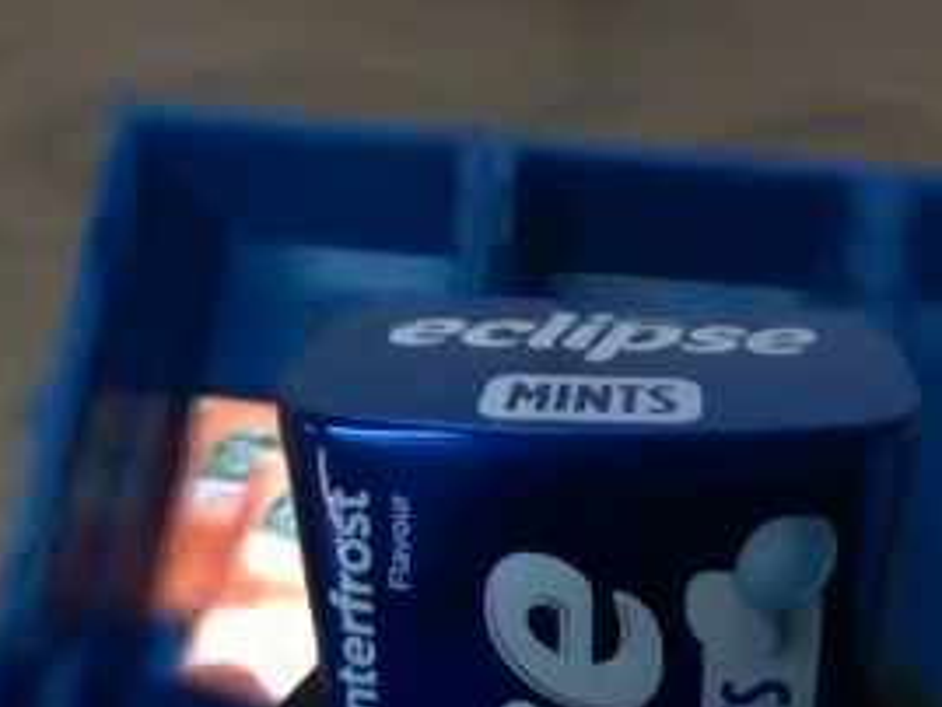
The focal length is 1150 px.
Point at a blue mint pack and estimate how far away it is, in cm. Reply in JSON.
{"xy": [597, 481], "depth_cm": 6.0}
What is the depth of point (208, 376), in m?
0.34
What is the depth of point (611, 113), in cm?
39.3
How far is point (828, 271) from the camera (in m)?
0.33
